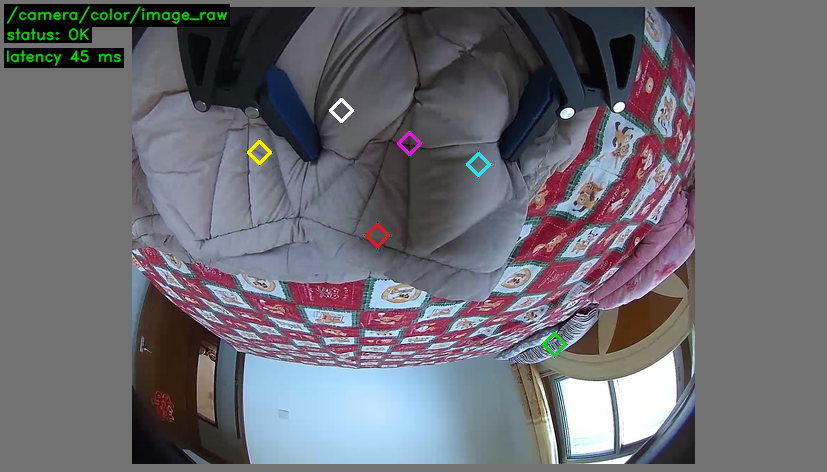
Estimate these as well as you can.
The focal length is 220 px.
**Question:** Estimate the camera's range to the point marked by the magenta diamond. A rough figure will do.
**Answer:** 94 millimetres

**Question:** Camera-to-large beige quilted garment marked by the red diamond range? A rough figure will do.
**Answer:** 107 millimetres

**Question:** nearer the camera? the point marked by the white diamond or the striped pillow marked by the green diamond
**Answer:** The point marked by the white diamond

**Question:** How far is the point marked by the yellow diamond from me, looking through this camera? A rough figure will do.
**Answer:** 89 millimetres

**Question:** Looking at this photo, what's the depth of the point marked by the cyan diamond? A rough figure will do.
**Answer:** 90 millimetres

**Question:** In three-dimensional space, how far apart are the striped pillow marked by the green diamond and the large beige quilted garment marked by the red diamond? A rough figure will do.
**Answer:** 1226 millimetres

